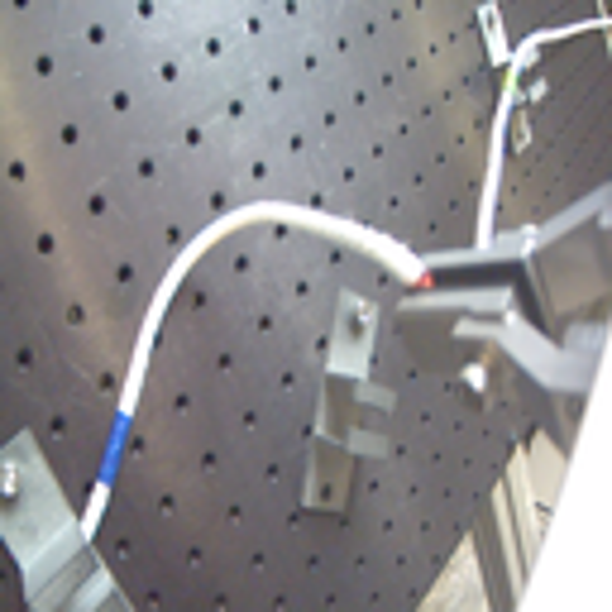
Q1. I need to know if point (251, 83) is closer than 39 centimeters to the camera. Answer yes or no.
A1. Yes

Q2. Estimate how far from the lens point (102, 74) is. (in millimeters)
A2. Around 191 millimeters

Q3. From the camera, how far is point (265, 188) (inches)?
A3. Around 9.4 inches

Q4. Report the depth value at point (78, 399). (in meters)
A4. Around 0.189 meters

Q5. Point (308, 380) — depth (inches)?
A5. Around 10.1 inches

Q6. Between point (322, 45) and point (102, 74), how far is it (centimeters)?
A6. Around 11.9 centimeters

